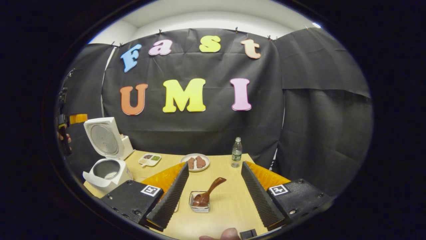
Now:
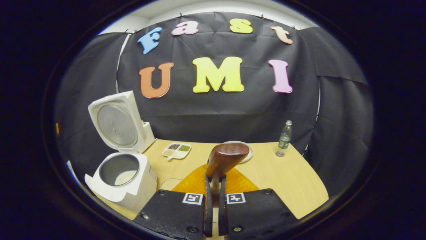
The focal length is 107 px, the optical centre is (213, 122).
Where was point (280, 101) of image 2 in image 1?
[240, 117]
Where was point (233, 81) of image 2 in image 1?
[196, 102]
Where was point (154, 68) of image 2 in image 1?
[132, 88]
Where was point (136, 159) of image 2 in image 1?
[118, 163]
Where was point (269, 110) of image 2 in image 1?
[229, 126]
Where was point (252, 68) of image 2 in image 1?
[214, 89]
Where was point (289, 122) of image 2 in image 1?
[238, 139]
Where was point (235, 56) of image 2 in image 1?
[199, 78]
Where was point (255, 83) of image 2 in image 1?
[216, 103]
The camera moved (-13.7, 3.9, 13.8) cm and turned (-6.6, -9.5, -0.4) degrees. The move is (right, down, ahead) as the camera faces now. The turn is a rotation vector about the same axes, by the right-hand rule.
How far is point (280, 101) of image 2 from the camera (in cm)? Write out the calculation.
Match in image 1: (240, 117)
Lens distortion: too large to triangulate
Depth by eye ≈ 67.5 cm
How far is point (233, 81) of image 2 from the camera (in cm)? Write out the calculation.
Match in image 1: (196, 102)
Lens distortion: too large to triangulate
Depth by eye ≈ 68.2 cm
